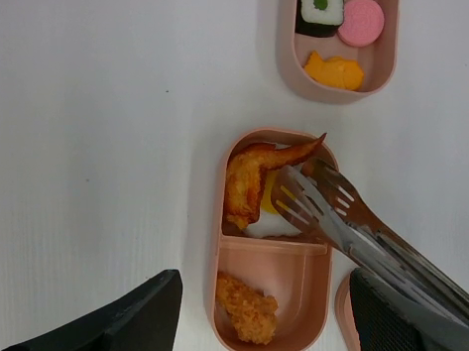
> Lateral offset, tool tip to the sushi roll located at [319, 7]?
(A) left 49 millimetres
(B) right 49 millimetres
B
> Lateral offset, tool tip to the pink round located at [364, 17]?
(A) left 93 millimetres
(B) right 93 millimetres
B
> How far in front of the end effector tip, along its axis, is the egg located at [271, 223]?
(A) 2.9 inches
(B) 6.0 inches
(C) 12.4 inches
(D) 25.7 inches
B
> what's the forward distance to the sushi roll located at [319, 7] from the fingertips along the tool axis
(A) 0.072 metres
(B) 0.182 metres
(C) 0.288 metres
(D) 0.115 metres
C
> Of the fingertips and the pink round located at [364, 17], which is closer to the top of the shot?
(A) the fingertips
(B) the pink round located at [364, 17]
B
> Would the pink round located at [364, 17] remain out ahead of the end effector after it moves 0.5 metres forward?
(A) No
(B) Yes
A
